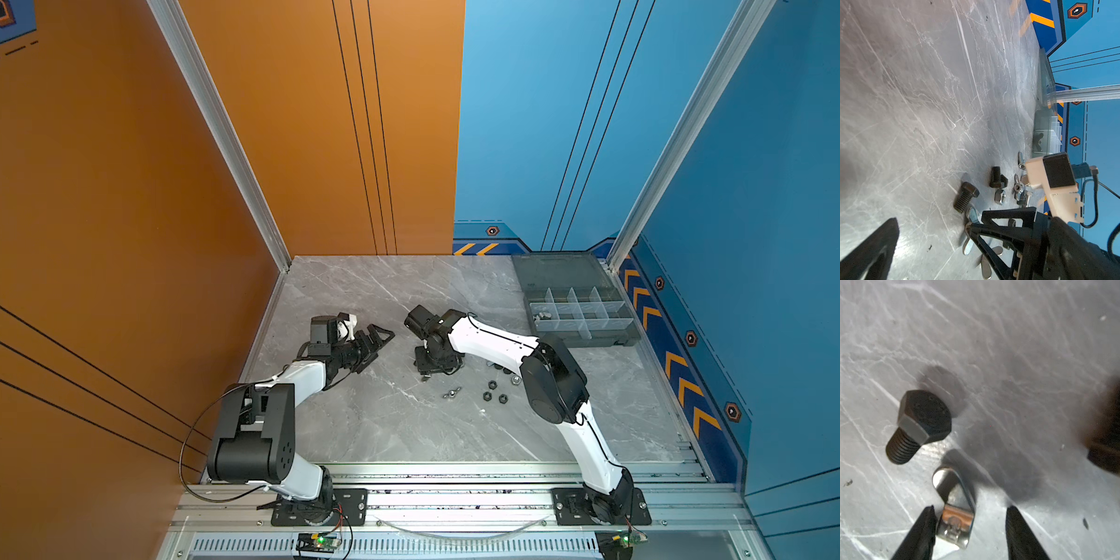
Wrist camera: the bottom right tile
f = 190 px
How far is the black bolt at pixel (919, 425) laterally from where the fingertips are? Use mm. Best guess: 18 millimetres to the left.
Tell me the up/down offset of the black bolt at pixel (919, 425) relative to the end effector's line of sight in the wrist image. Use mm. 50 millimetres up in the tool frame.
